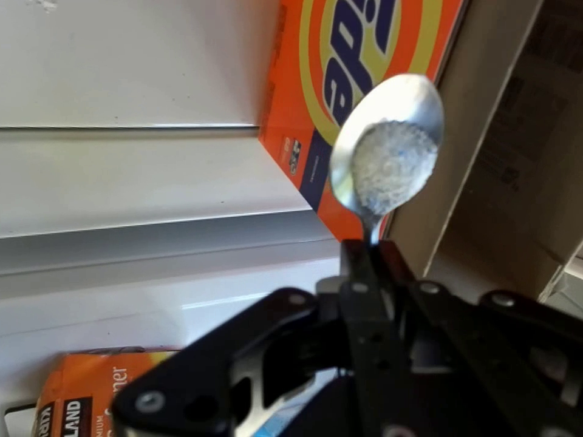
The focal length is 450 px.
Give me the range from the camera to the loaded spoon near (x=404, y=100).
The loaded spoon near (x=404, y=100) sits about 14.5 cm away.
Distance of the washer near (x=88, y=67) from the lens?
Roughly 30.0 cm.
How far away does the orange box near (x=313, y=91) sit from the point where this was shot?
The camera is 28.6 cm from the orange box near (x=313, y=91).
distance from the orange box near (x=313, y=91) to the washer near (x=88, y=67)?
Looks like 15.3 cm.
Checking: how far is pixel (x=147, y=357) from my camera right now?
Looks like 45.6 cm.
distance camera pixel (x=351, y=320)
10.5 cm, roughly.
